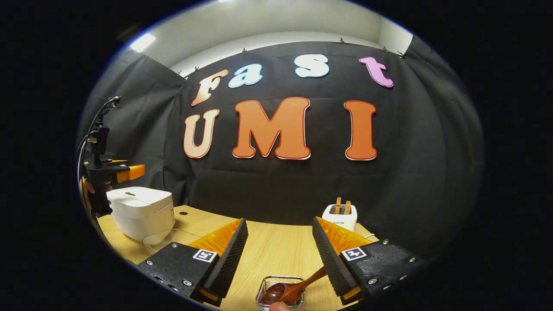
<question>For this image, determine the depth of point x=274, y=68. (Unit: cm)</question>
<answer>63.4 cm.</answer>
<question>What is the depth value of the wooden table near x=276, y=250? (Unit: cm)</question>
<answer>39.8 cm.</answer>
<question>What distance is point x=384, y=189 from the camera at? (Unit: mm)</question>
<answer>496 mm.</answer>
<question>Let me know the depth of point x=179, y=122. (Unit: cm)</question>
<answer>82.1 cm.</answer>
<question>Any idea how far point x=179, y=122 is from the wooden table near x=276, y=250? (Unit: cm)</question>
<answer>110.0 cm.</answer>
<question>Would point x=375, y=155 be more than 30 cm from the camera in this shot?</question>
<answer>Yes.</answer>
